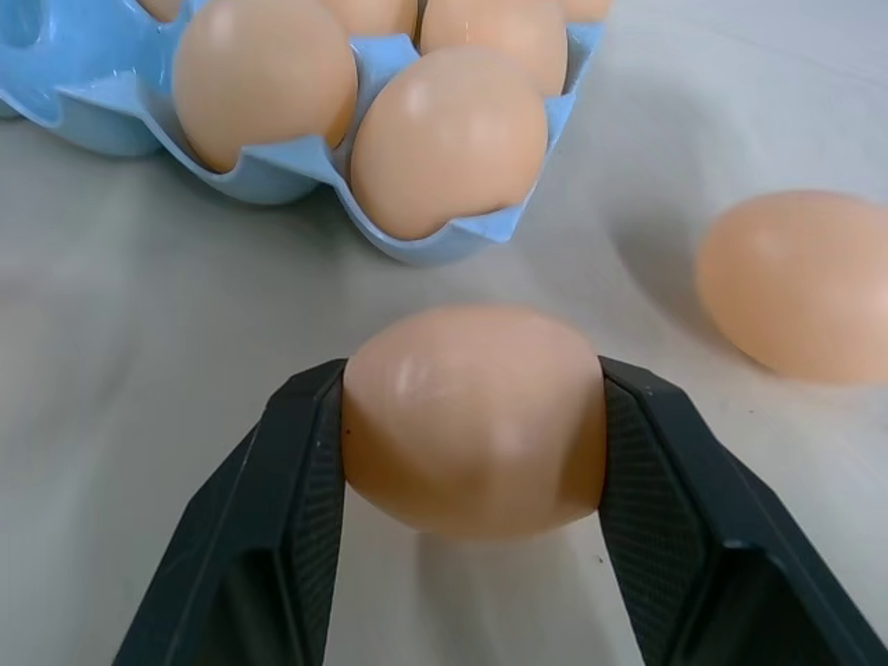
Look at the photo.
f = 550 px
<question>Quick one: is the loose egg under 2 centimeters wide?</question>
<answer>No.</answer>
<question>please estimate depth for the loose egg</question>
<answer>7.9 centimeters.</answer>
